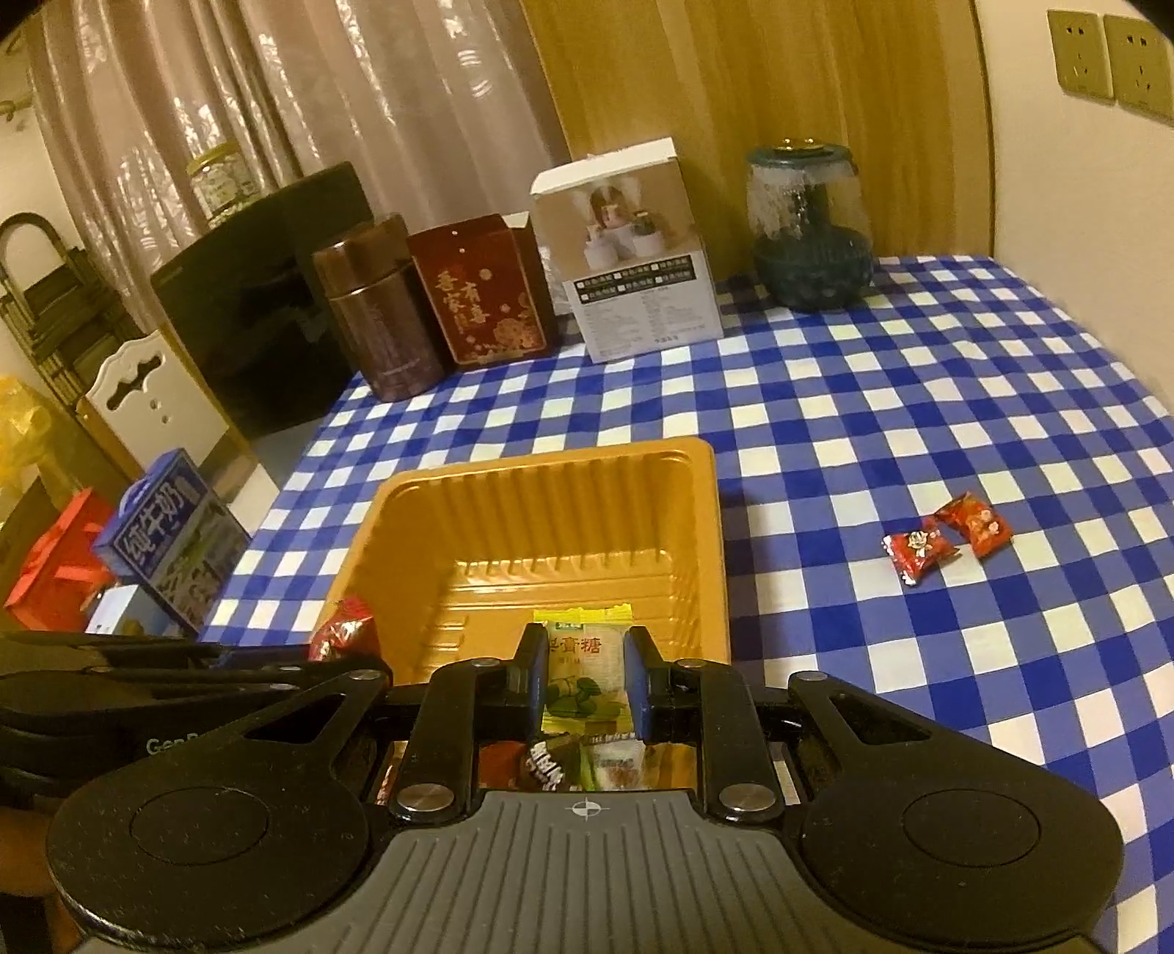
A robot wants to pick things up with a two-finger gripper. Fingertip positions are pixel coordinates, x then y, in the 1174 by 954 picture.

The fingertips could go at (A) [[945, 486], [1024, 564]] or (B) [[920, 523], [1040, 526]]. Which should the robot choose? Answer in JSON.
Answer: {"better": "A", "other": "slips"}

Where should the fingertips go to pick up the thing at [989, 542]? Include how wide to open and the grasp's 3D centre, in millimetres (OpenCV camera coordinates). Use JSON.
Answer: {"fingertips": [[946, 487], [1003, 580]], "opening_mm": 79, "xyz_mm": [233, 14, 268]}

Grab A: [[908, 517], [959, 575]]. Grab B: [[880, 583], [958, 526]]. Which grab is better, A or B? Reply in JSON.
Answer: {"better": "A", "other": "blocked"}

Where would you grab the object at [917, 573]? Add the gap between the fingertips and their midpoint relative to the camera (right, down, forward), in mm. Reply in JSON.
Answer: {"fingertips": [[880, 518], [958, 592]], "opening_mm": 70, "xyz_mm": [191, 26, 272]}

